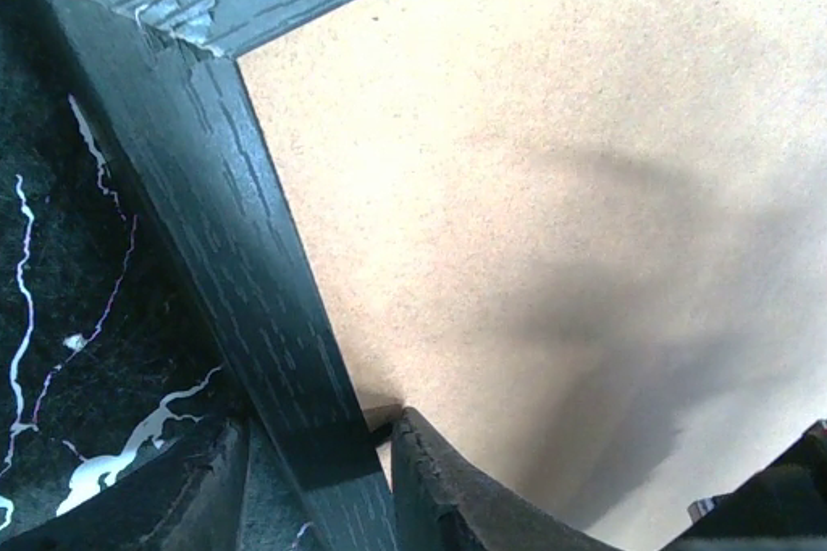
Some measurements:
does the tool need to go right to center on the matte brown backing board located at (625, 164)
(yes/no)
Yes.
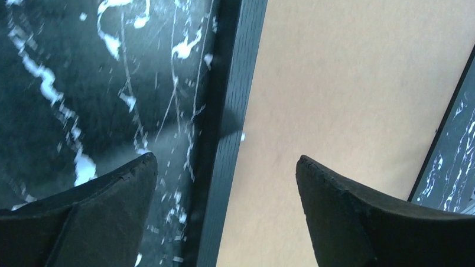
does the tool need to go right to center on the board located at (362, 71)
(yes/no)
Yes.
